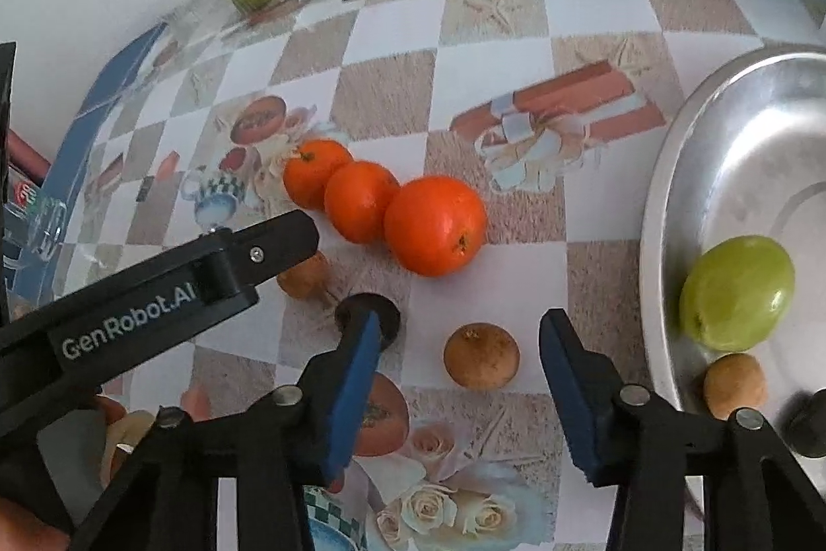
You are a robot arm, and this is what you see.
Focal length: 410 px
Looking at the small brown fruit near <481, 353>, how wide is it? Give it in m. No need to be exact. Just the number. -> 0.03
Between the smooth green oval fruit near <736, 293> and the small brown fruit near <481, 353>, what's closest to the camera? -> smooth green oval fruit
